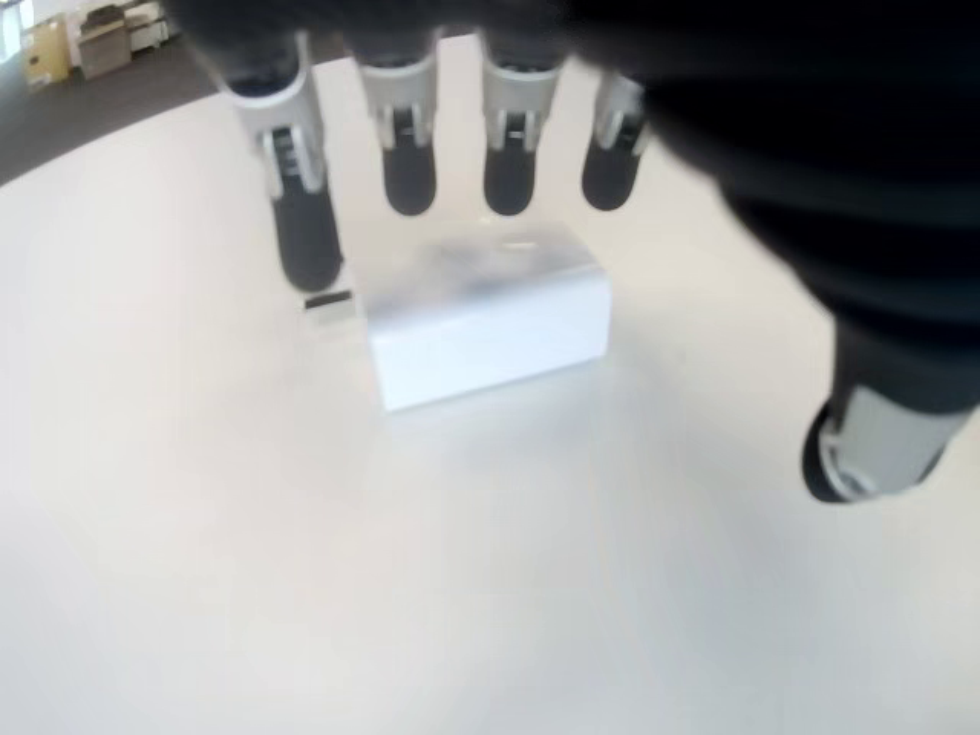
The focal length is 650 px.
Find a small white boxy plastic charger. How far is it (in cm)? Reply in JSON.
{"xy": [498, 305], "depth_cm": 16.3}
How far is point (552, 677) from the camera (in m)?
0.119
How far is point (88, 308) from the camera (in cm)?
22.4
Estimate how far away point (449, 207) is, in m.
0.253
